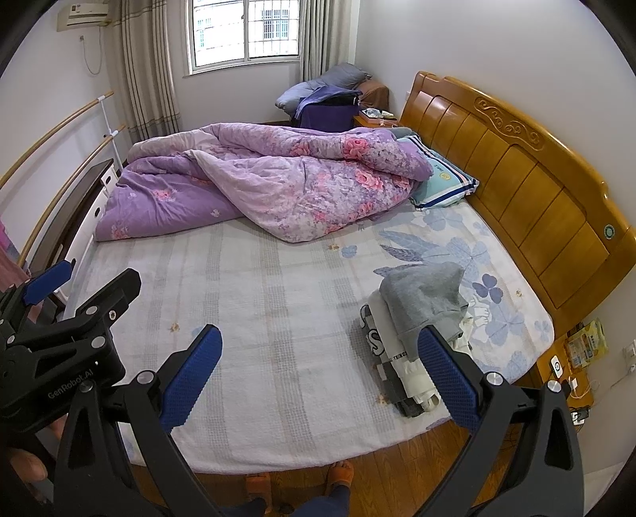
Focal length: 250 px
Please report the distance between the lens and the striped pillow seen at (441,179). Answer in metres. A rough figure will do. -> 1.04 m.
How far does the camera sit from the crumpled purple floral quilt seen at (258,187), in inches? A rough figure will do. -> 34 in.
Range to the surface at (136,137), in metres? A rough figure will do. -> 2.74 m.
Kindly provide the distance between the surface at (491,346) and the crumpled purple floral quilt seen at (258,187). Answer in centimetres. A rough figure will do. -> 97 cm.
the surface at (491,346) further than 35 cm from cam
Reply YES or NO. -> YES.
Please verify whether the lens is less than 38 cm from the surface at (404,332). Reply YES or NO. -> NO.
